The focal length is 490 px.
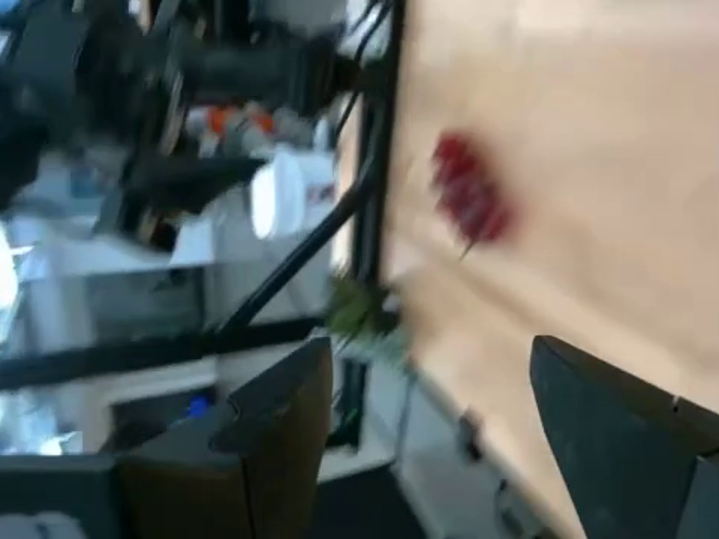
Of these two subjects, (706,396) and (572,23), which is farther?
(572,23)

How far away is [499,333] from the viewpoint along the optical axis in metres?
0.493

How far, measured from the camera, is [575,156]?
0.383 metres

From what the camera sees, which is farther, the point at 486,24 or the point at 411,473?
the point at 411,473

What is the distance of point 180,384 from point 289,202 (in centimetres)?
433.1

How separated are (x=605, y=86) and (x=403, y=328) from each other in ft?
1.363

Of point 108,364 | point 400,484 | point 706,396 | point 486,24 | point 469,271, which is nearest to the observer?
point 706,396

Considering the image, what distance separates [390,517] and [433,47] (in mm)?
2310

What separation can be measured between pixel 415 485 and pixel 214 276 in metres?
3.957

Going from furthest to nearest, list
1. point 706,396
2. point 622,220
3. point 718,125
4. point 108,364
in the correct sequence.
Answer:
point 108,364, point 622,220, point 706,396, point 718,125

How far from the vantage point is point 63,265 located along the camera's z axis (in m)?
4.885

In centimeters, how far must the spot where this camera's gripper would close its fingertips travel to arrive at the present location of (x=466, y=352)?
46.5

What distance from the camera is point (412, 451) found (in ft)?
8.177

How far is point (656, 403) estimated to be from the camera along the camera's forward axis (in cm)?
6.9

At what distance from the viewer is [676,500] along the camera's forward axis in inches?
2.29

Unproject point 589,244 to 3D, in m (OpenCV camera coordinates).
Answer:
(0.185, -0.020, 0.379)

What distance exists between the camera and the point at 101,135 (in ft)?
1.034

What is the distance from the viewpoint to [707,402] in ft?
0.996

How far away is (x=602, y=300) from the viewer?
37.2 cm

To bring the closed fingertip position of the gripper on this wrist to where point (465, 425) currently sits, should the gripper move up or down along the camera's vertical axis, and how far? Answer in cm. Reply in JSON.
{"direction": "down", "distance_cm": 16.4}

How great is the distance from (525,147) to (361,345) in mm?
352

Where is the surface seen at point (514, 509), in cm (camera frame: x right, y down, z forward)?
(15.6, 24.2, 47.4)

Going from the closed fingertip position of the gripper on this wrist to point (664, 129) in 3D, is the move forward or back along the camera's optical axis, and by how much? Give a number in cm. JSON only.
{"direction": "forward", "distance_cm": 20.4}

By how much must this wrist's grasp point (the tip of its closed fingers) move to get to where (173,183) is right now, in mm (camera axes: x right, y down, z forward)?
(-135, -74, 206)

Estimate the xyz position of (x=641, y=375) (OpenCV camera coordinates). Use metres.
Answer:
(0.210, 0.079, 0.347)

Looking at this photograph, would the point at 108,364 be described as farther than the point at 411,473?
No
